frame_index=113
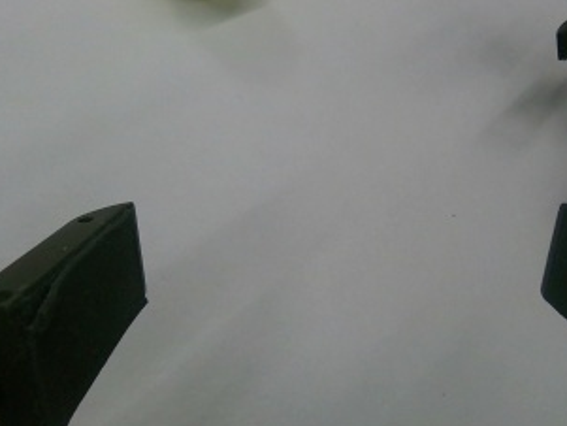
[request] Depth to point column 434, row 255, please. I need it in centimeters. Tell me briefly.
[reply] Close to 21.6 cm.
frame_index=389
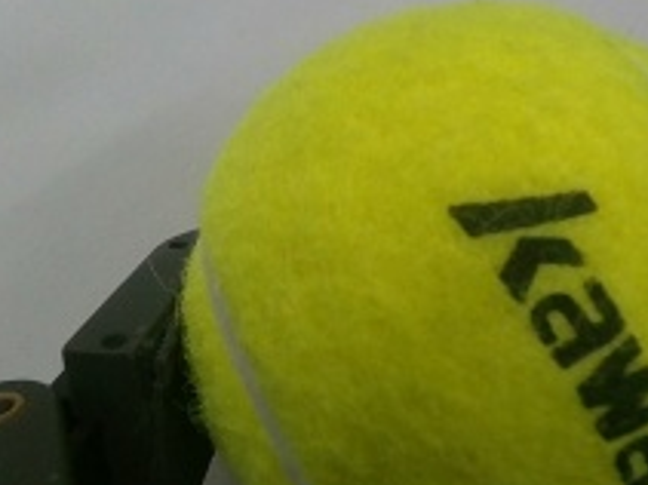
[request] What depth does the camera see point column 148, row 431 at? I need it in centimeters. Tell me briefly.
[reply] The depth is 7.4 cm.
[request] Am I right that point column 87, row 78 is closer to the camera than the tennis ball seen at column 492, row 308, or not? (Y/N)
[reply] N.
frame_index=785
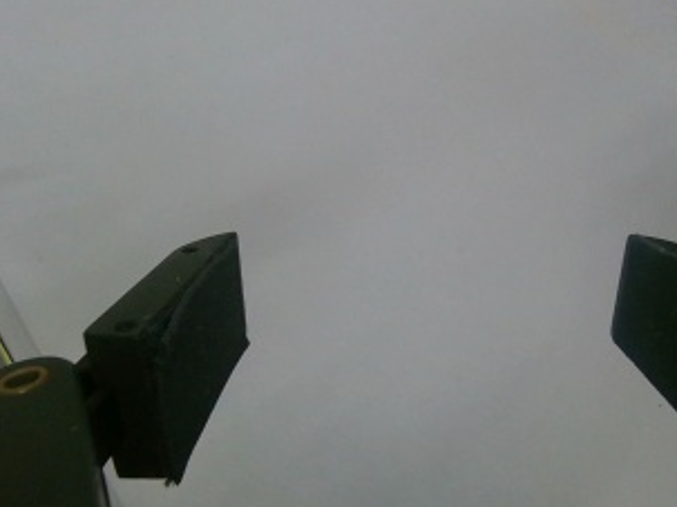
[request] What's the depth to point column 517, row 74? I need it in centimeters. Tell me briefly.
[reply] Point column 517, row 74 sits about 33.0 cm away.
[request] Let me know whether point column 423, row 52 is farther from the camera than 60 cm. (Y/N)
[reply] N.
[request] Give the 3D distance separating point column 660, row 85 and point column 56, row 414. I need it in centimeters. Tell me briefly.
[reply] Roughly 46.0 cm.
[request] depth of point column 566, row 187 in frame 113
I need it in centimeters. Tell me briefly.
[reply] Maybe 26.6 cm.
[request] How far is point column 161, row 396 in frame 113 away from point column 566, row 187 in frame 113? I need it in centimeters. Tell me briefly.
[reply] That's roughly 27.5 cm.
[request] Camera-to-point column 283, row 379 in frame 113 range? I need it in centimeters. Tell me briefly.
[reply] 17.0 cm from the camera.
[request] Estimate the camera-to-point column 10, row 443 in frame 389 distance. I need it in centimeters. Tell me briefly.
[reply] The camera is 6.7 cm from point column 10, row 443 in frame 389.
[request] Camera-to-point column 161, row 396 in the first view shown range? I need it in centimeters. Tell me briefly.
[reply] 15.8 cm, roughly.
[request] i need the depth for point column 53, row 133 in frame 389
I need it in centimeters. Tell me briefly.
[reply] 12.9 cm from the camera.
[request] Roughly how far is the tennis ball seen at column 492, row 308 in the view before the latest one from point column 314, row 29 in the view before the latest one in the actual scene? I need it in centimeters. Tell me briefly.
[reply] About 11.4 cm apart.
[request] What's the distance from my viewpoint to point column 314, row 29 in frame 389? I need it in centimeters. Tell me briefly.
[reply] It's 14.3 cm away.
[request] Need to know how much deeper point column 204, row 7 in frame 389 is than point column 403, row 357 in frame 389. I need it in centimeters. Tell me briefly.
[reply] 10.2 cm more distance.
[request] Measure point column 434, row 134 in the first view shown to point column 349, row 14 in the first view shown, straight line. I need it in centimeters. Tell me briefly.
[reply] It's about 11.3 cm.
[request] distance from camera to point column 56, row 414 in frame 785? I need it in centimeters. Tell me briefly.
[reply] The camera is 6.1 cm from point column 56, row 414 in frame 785.
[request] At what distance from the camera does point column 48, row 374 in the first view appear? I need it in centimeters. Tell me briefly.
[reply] 6.3 cm from the camera.
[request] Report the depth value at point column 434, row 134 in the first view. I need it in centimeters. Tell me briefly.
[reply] Estimated at 25.9 cm.
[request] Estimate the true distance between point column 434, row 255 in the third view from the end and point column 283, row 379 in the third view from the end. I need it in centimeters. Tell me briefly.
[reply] Around 10.4 cm.
